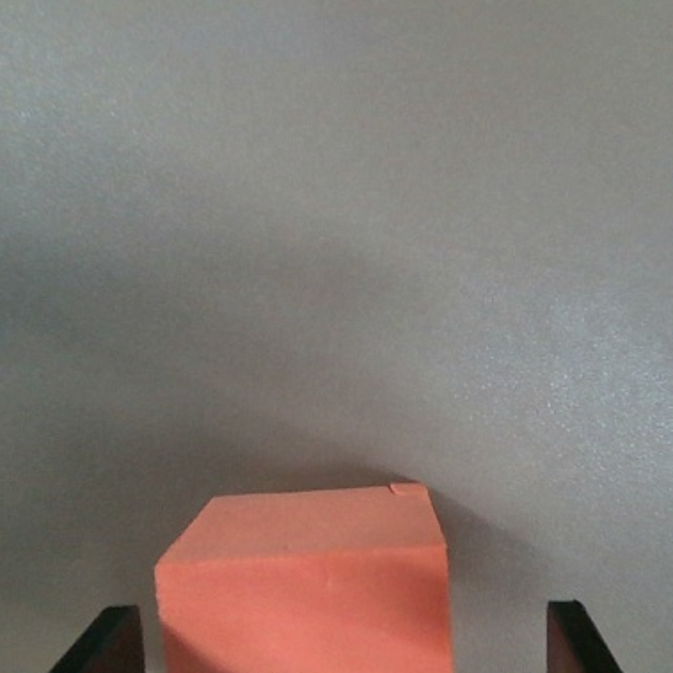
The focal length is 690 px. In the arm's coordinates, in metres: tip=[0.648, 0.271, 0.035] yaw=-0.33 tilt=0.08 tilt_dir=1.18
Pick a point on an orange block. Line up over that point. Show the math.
Orange block: pixel (309, 634)
Where the gripper would land: (345, 611)
Error right in the image ≈ -0.006 m
Error up in the image ≈ 0.002 m
Image right, in the arm's axes = (cos(yaw), sin(yaw)) = (cos(-0.33), sin(-0.33)) = (0.946, -0.324)
Image up, in the arm's axes = (-sin(yaw), cos(yaw)) = (0.324, 0.946)
Move = error right × image right + error up × image up = -0.006 × (0.946, -0.324) + 0.002 × (0.324, 0.946) = (-0.005, 0.004) m
Target = tip + move = (0.648, 0.271) + (-0.005, 0.004) = (0.643, 0.275) m
Distance to move = √((-0.005)² + 0.004²) = 0.006 m
Lined up to begin with (within 0.02 m)? 0.006 < 0.02, so yes
